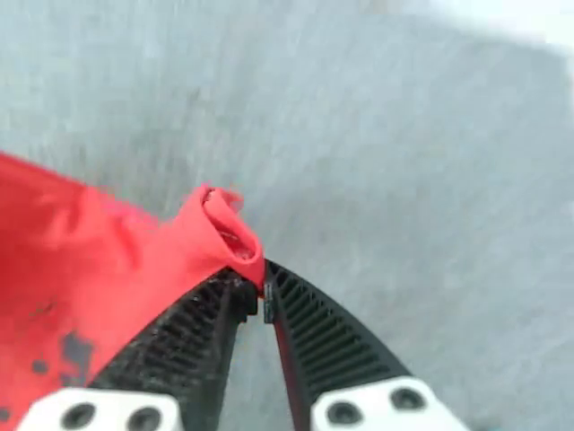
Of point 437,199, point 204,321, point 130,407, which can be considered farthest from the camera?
point 437,199

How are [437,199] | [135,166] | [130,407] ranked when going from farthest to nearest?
[437,199]
[135,166]
[130,407]

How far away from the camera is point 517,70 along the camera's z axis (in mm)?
447

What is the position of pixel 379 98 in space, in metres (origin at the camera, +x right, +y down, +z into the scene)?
(0.096, -0.109, 0.398)

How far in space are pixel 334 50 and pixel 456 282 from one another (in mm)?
248

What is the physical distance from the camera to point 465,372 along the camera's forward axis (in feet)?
1.161

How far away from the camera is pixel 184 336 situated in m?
0.098

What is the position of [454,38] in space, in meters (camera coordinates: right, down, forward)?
(0.185, -0.184, 0.438)

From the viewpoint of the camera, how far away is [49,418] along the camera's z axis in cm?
7.1

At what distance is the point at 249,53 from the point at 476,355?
0.339 meters

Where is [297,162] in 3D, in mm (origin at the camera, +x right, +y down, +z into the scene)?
(14, -43, 362)

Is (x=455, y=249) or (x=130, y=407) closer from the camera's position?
(x=130, y=407)

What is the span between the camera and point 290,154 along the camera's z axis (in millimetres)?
362

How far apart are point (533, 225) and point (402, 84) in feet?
0.625

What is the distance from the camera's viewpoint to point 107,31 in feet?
1.149

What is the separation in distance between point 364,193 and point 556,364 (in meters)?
0.238

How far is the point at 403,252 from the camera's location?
0.366 meters

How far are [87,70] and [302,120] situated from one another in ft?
0.612

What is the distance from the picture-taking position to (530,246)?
398 millimetres

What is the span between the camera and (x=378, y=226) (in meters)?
0.366

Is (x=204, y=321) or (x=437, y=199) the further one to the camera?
(x=437, y=199)

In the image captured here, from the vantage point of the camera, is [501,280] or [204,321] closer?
[204,321]

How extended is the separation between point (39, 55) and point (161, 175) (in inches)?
5.51
